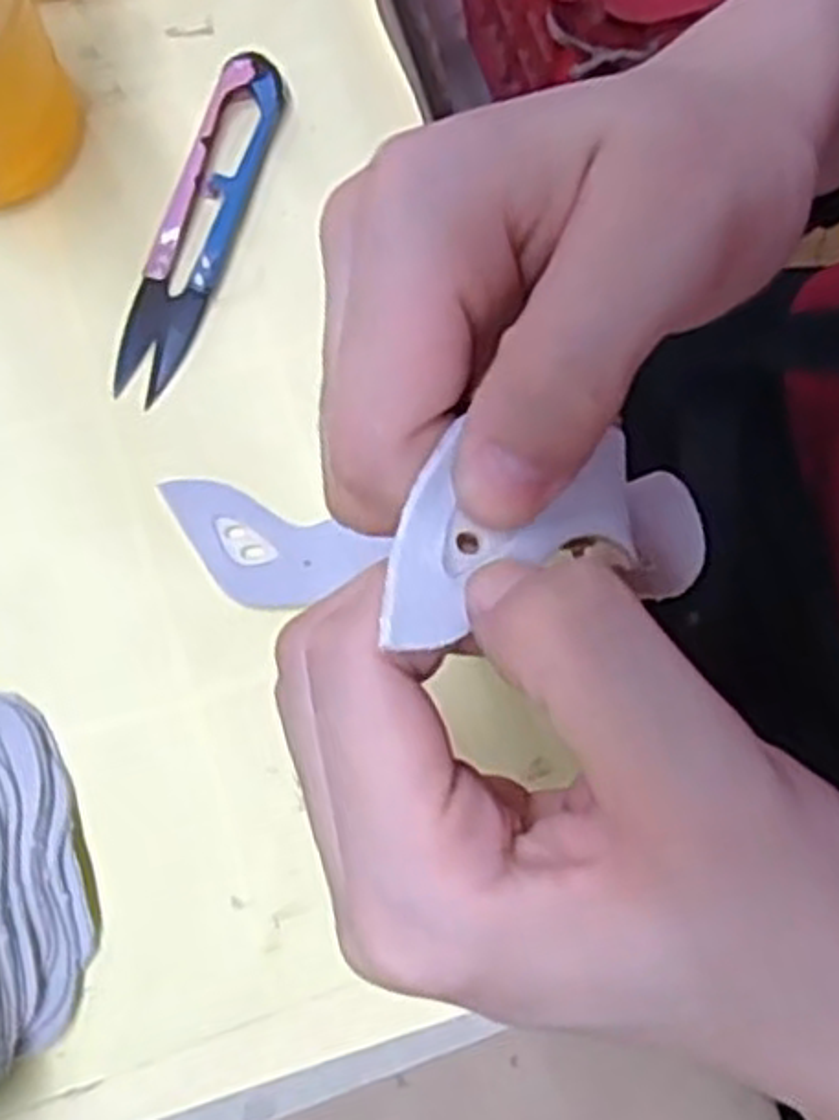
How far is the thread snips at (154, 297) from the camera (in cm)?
31.9
